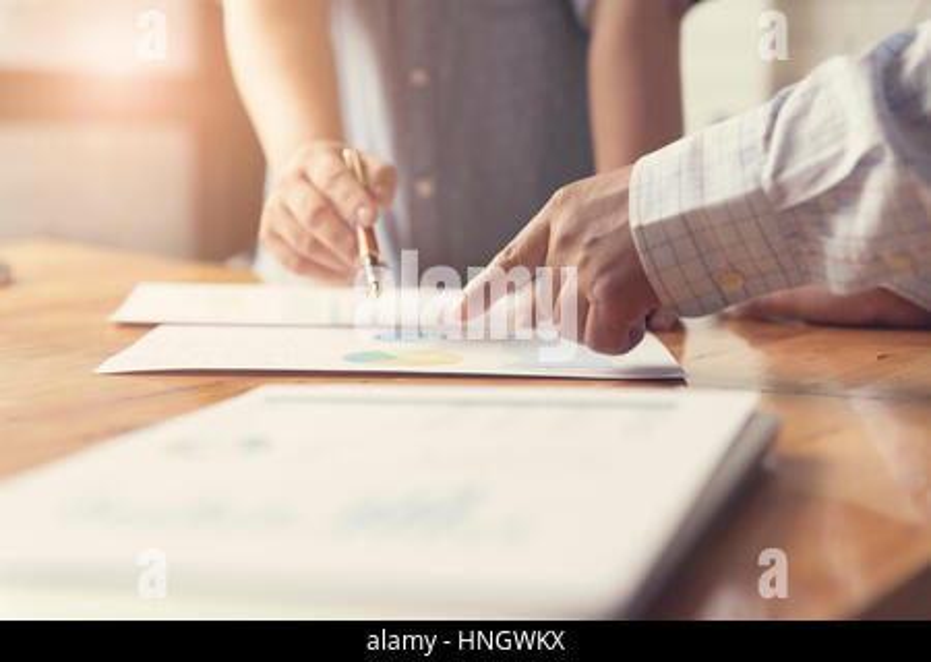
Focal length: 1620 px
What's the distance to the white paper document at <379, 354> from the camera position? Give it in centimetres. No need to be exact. ~86 centimetres
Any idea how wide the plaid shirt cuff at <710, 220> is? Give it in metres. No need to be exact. ~0.07 metres
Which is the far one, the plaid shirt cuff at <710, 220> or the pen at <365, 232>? The pen
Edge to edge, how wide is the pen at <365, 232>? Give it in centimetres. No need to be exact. ~1 centimetre
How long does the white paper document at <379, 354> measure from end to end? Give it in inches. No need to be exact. ~12 inches
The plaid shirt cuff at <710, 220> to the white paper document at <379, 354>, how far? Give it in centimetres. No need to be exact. ~19 centimetres
